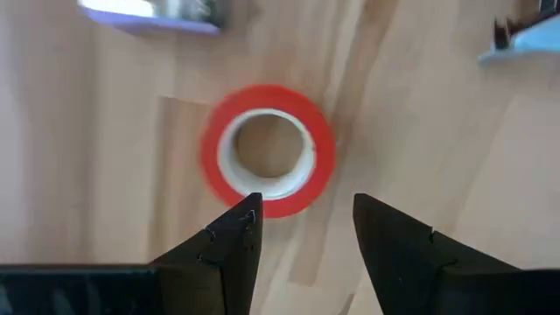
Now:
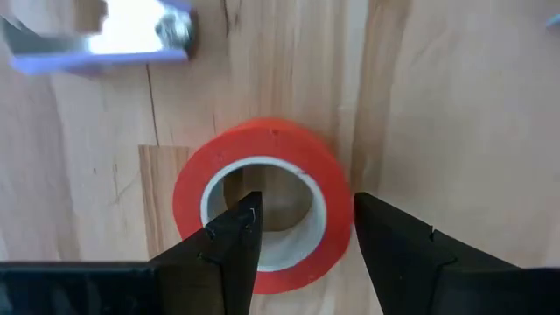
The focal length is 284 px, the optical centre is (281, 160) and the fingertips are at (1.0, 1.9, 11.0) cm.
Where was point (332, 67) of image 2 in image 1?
[326, 60]
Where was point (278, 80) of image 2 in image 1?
[284, 62]
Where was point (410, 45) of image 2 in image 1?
[384, 55]
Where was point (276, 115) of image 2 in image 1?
[282, 85]
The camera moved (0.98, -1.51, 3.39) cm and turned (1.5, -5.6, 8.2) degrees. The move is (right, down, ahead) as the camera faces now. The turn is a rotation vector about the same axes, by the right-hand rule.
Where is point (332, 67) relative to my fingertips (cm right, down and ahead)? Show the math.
In image 1: (326, 60)
Lens distortion: small
With the camera's turn undone = (326, 60) rotated by (-1.5, 5.6, -8.2) degrees = (340, 59)
Parallax in x = 340 − 332 = 8 px, too small to triangulate
Depth by eye ≈ 11.1 cm
Right of the camera = (x − centre x) × depth ÷ focal length = (332 − 281) × 11.1 ÷ 284 = 2.0 cm
Down from the camera = (y − centre y) × depth ÷ focal length = (67 − 160) × 11.1 ÷ 284 = -3.6 cm
From the fingertips = (right, down, depth) − fingertips = (2.0, -3.6, 11.1) − (1.0, 1.9, 11.0) = (1.0, -5.5, 0.1) cm
Between the fingers? no
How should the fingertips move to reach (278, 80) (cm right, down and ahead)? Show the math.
In image 1: (284, 62)
Lens distortion: small
With the camera's turn undone = (284, 62) rotated by (-1.5, 5.6, -8.2) degrees = (298, 69)
Parallax in x = 298 − 278 = 20 px
Pixels from centre = 298 − 281 = 17 px
Depth = (focal length × move right − pixels from centre × move ahead) ÷ parallax = (284 × 0.98 − 17 × 3.39) ÷ 20 = (278.32 − 57.63) ÷ 20 = 220.69 ÷ 20 = 11.0 cm
Right of the camera = (x − centre x) × depth ÷ focal length = (278 − 281) × 11.0 ÷ 284 = -0.1 cm
Down from the camera = (y − centre y) × depth ÷ focal length = (80 − 160) × 11.0 ÷ 284 = -3.1 cm
From the fingertips = (right, down, depth) − fingertips = (-0.1, -3.1, 11.0) − (1.0, 1.9, 11.0) = (-1.1, -5.0, 0.0) cm
Between the fingers? no
